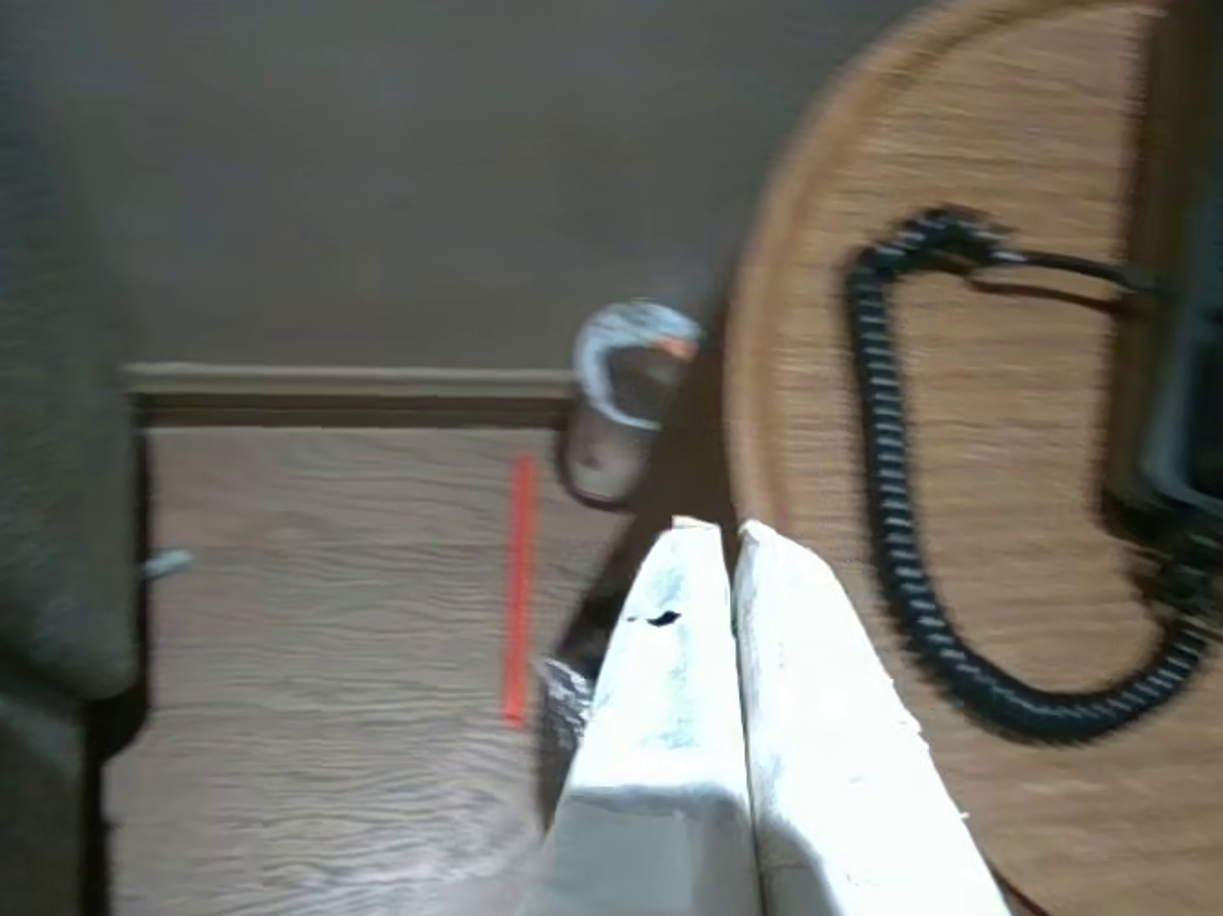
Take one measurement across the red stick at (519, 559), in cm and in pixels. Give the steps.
Physical span: about 23.6 cm
Opposite edges: (514, 725), (523, 455)
Apparent span = sqrt((523 - 514)^2 + (725 - 455)^2) = 270 px
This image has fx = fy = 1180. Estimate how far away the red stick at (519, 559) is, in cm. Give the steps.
Distance = focal length * physical span / apparent span = 1180 * 23.6 / 270 = 103.1 cm
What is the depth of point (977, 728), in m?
0.356
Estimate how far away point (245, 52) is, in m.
0.575
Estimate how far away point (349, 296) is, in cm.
81.6
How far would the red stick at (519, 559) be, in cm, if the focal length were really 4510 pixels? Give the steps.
Distance = focal length * physical span / apparent span = 4510 * 23.6 / 270 = 394.2 cm
